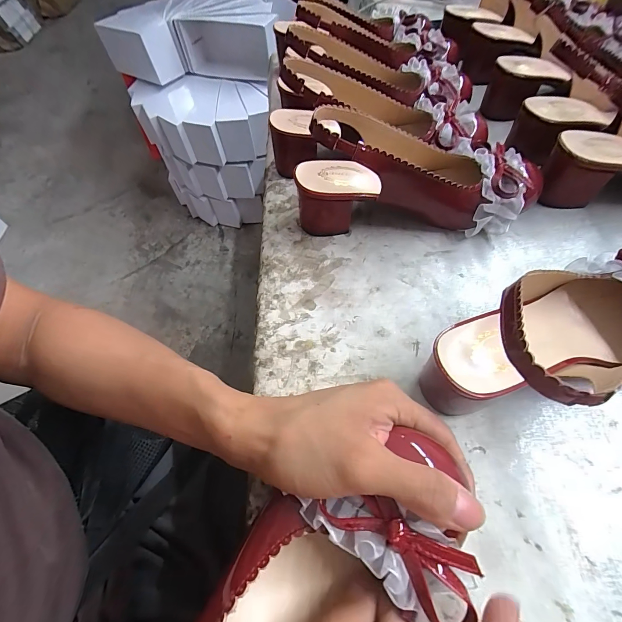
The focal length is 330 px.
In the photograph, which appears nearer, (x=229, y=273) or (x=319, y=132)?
(x=319, y=132)

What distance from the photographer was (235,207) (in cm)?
127.5

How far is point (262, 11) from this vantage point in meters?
1.022

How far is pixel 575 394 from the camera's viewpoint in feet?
0.504

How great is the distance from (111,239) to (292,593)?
4.924 feet

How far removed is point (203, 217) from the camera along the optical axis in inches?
54.10

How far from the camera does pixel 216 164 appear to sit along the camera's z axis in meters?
1.088

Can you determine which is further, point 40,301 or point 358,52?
point 358,52

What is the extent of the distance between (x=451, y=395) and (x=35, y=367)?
1.035 feet

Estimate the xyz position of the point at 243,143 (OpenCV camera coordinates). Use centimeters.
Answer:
(-21.4, -53.4, 105.5)

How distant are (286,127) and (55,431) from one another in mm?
394

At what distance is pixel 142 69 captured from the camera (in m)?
1.076

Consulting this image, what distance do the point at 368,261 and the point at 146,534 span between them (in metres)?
0.329

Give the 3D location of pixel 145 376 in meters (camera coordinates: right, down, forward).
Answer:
(-0.110, 0.044, 0.220)

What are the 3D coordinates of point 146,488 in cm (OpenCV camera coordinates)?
(-16.5, 17.7, 33.0)

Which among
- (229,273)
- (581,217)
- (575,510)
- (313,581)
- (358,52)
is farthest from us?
(229,273)

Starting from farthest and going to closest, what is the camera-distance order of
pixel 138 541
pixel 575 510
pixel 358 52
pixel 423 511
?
1. pixel 358 52
2. pixel 138 541
3. pixel 575 510
4. pixel 423 511

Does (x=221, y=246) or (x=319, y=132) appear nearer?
(x=319, y=132)

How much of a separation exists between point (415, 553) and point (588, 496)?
139 millimetres

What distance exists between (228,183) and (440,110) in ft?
3.166

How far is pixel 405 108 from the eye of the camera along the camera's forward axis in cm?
38.3

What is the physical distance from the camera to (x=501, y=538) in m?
0.205

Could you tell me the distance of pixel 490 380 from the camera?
20.3 cm
